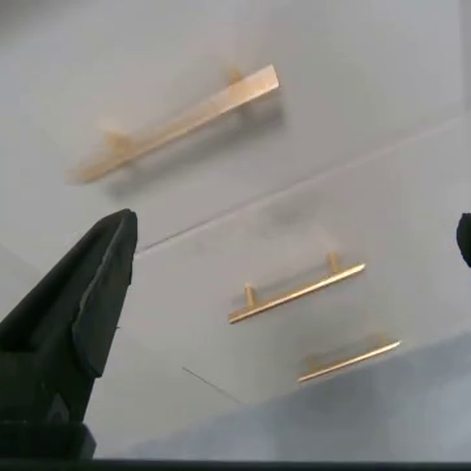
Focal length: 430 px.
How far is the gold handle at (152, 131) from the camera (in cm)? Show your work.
Real size ~ 16.3 cm
Opposite edges: (74, 171), (274, 71)
Size in pixels = sqrt((274 - 74)**2 + (171 - 71)**2) = 224 px
Distance from the camera = focal length * real size / size in pixels = 430 * 16.3 / 224 = 31.3 cm
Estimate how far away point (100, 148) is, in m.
0.305
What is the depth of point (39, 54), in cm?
25.1
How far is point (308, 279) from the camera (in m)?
0.473
